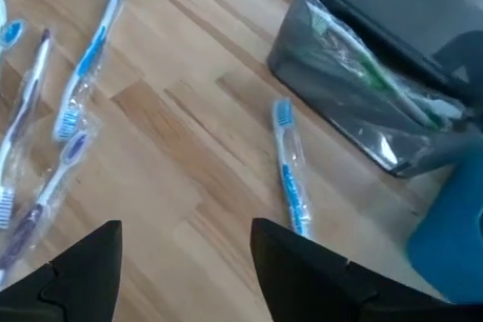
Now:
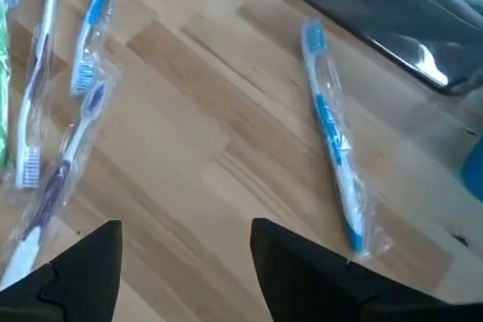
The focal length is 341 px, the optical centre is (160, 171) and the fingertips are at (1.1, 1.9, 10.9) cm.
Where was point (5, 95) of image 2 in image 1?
out of view
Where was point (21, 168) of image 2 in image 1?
out of view
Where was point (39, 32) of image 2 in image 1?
[29, 76]
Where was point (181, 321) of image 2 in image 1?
out of view
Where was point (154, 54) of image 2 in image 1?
[137, 111]
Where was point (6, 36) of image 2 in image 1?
out of view
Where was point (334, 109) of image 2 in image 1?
[297, 180]
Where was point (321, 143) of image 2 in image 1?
[285, 211]
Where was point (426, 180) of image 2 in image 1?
[376, 253]
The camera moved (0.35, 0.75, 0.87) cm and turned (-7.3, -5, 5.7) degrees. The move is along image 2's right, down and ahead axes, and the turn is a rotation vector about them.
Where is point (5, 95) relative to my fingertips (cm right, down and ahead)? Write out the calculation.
Same point in image 1: out of view, so can't triangulate
Depth by eye ≈ 24.9 cm
Right of the camera = (x - centre x) * depth / focal length = (5 - 160) * 24.9 / 341 = -11.3 cm
Down from the camera = (y - centre y) * depth / focal length = (95 - 171) * 24.9 / 341 = -5.5 cm
From the fingertips = (right, down, depth) - fingertips = (-11.3, -5.5, 24.9) - (1.1, 1.9, 10.9) = (-12.4, -7.4, 14.0) cm
Between the fingers? no
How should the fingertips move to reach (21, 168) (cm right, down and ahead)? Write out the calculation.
Same point in image 1: out of view, so can't triangulate
Depth by eye ≈ 22.9 cm
Right of the camera = (x - centre x) * depth / focal length = (21 - 160) * 22.9 / 341 = -9.3 cm
Down from the camera = (y - centre y) * depth / focal length = (168 - 171) * 22.9 / 341 = -0.2 cm
From the fingertips = (right, down, depth) - fingertips = (-9.3, -0.2, 22.9) - (1.1, 1.9, 10.9) = (-10.4, -2.1, 12.0) cm
Between the fingers? no
